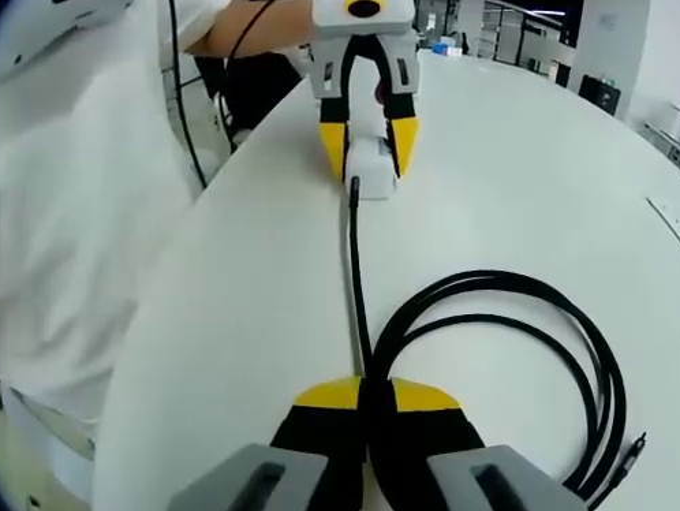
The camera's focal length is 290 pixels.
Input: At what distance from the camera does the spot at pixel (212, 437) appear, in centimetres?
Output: 10.5 cm
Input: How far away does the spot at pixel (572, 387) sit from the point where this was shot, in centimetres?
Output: 10.4 cm
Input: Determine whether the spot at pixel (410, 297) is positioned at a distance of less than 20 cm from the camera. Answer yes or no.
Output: yes
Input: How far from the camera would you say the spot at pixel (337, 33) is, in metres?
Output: 0.181 m
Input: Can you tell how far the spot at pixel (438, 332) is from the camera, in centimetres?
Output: 14.0 cm
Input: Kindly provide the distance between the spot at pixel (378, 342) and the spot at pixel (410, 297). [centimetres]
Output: 3.6 cm
